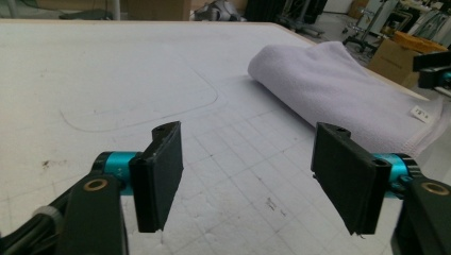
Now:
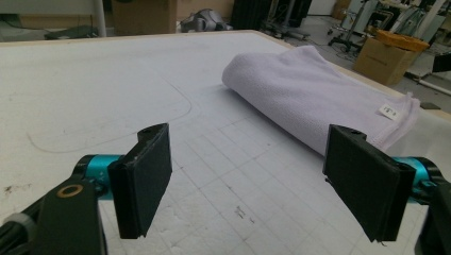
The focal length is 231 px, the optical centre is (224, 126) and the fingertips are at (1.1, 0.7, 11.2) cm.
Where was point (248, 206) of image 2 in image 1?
[278, 199]
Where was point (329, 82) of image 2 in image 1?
[357, 80]
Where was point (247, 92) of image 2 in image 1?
[274, 85]
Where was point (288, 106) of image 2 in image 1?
[318, 101]
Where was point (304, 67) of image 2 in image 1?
[331, 63]
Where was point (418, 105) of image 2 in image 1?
[448, 110]
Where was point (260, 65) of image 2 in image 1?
[289, 58]
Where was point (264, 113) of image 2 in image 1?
[291, 106]
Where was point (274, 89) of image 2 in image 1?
[304, 83]
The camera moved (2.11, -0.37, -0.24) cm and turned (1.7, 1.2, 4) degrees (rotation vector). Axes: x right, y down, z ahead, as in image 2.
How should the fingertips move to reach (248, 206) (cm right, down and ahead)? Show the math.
Same point in image 1: (278, 199)
Lens distortion: small
Corrected for the turn = (278, 199) rotated by (-1.7, -1.2, -4) degrees = (279, 202)
Shift in x = 279 - 248 = 31 px
Pixels from centre = 279 - 224 = 55 px
Depth = (focal length * move right - pixels from centre * move ahead) / shift = (231 * 2.11 - 55 * (-0.24)) / 31 = (487.41 - (-13.2)) / 31 = 500.61 / 31 = 16.1 cm
Right of the camera = (x - centre x) * depth / focal length = (248 - 224) * 16.1 / 231 = 1.7 cm
Down from the camera = (y - centre y) * depth / focal length = (206 - 126) * 16.1 / 231 = 5.6 cm
Offset = (right, down, depth) - fingertips = (1.7, 5.6, 16.1) - (1.1, 0.7, 11.2) = (0.6, 4.9, 4.9) cm
Is that point where the fingertips would close? no
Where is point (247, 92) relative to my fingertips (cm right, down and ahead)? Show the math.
Same point in image 1: (274, 85)
Lens distortion: small
Corrected for the turn = (274, 85) rotated by (-1.7, -1.2, -4) degrees = (266, 89)
Shift in x = 266 - 247 = 19 px
Pixels from centre = 266 - 224 = 42 px
Depth = (focal length * move right - pixels from centre * move ahead) / shift = (231 * 2.11 - 42 * (-0.24)) / 19 = (487.41 - (-10.08)) / 19 = 497.49 / 19 = 26.2 cm
Right of the camera = (x - centre x) * depth / focal length = (247 - 224) * 26.2 / 231 = 2.6 cm
Down from the camera = (y - centre y) * depth / focal length = (92 - 126) * 26.2 / 231 = -3.9 cm
Offset = (right, down, depth) - fingertips = (2.6, -3.9, 26.2) - (1.1, 0.7, 11.2) = (1.5, -4.6, 15.0) cm
Is that point where the fingertips would close? no
